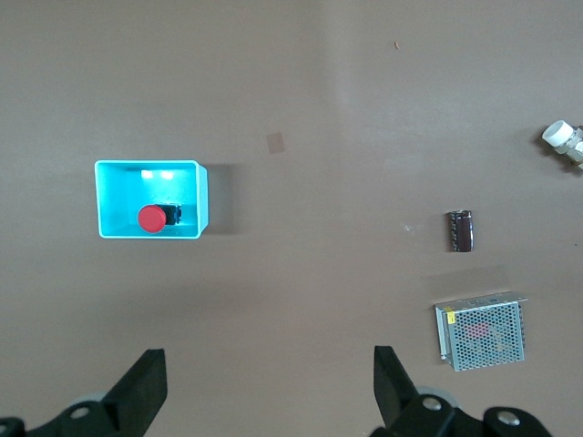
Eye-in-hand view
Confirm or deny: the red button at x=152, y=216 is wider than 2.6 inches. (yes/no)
No.

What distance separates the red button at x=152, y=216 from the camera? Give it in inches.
18.9 inches.

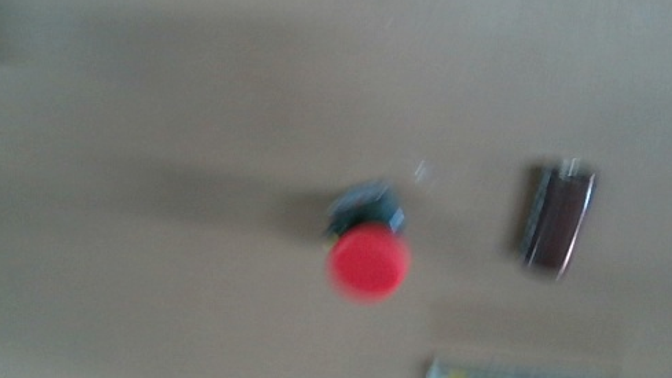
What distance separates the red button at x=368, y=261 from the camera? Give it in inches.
10.5 inches.

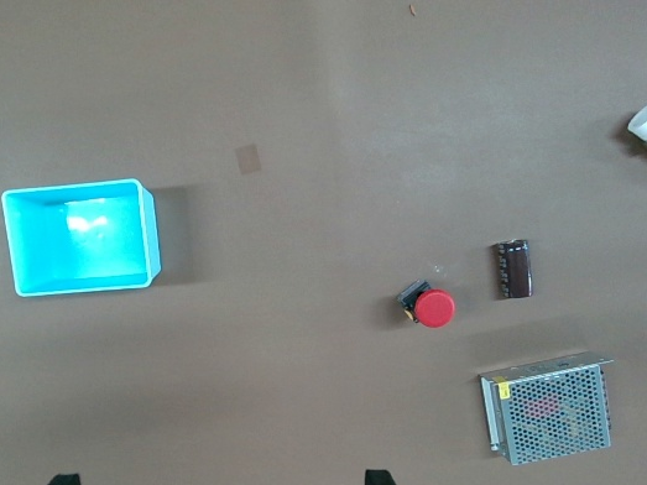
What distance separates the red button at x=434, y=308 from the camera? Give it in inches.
18.8 inches.

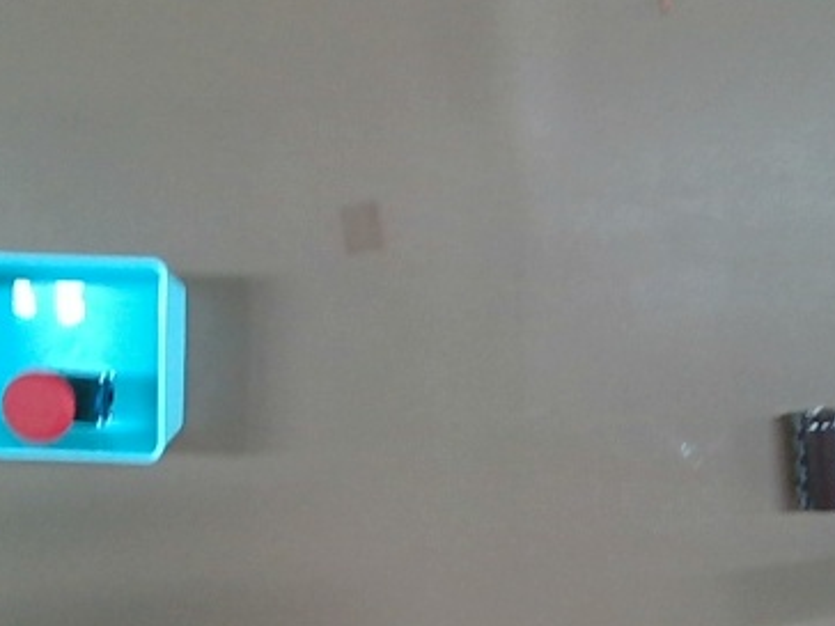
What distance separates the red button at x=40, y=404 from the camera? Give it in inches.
18.4 inches.

